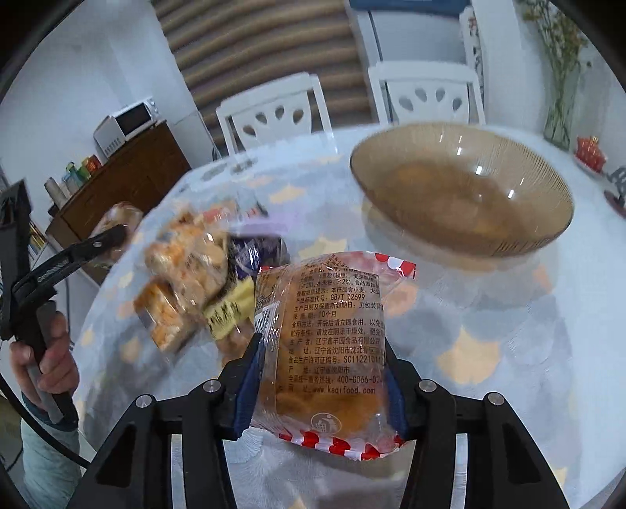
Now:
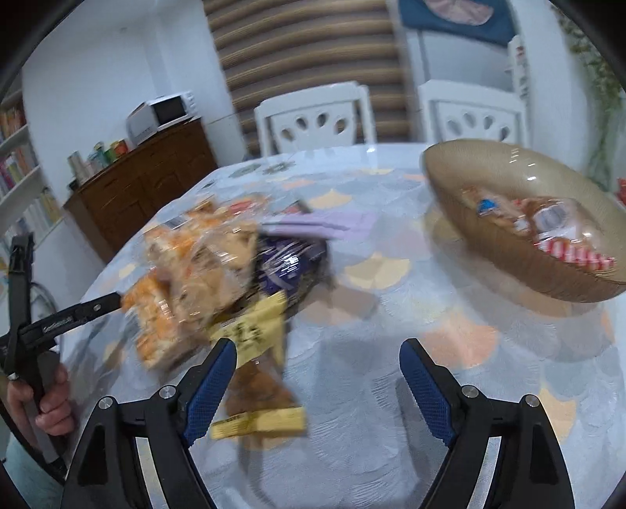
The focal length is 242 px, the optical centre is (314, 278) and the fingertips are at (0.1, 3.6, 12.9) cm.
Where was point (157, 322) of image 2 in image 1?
[164, 315]
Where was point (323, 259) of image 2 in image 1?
[278, 249]
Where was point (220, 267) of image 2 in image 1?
[205, 266]
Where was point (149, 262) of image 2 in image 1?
[151, 270]
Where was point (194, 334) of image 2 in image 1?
[194, 318]
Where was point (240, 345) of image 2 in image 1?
[225, 319]
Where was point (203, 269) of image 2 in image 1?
[194, 270]
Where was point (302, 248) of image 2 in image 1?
[262, 244]
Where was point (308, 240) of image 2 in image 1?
[264, 237]
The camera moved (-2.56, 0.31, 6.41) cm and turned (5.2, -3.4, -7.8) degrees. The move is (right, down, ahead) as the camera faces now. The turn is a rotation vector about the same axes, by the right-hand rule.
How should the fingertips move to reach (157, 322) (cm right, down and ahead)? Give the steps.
Match in image 1: (164, 315)
Lens distortion: too large to triangulate
Depth by eye ≈ 15.6 cm
Right of the camera ≈ -12.1 cm
Down from the camera ≈ 3.5 cm
Offset = (right, down, depth) − fingertips = (-12.1, 3.5, 15.6) − (0.1, 3.6, 12.9) = (-12.2, -0.1, 2.7) cm
Would closing now pinch that exact spot? no
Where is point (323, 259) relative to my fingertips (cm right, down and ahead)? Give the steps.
Match in image 1: (278, 249)
Lens distortion: small
Without the rotation = (278, 249) rotated by (-5.2, 3.4, 7.8) degrees = (295, 268)
Disparity in x = 295 − 323 = -28 px
Pixels from centre = 295 − 314 = -19 px
Depth = (focal length × move right − pixels from centre × move ahead) / disparity = (242 × (-2.56) − (-19) × 6.41) / (-28) = (-619.52 − (-121.79)) / (-28) = -497.73 / (-28) = 17.8 cm
Right of the camera = (x − centre x) × depth / focal length = (323 − 314) × 17.8 / 242 = 0.7 cm
Down from the camera = (y − centre y) × depth / focal length = (259 − 278) × 17.8 / 242 = -1.4 cm
Offset = (right, down, depth) − fingertips = (0.7, -1.4, 17.8) − (0.1, 3.6, 12.9) = (0.6, -5.0, 4.9) cm
Would closing now pinch that exact spot? no
